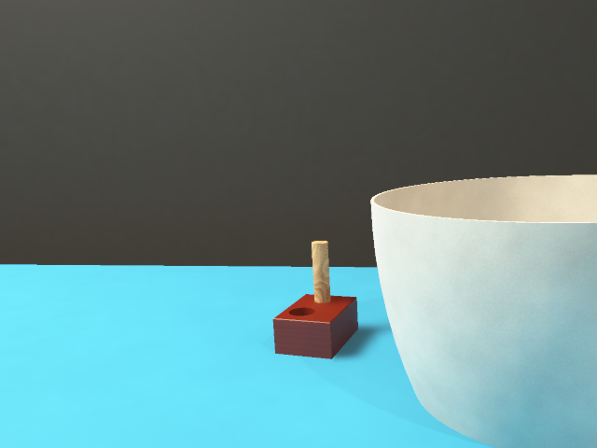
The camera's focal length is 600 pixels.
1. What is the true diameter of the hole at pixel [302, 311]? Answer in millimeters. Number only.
20
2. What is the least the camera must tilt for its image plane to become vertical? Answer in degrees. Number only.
9
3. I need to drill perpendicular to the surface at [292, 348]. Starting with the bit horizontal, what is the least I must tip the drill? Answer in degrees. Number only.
0
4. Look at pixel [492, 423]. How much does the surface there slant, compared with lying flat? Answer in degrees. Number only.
71
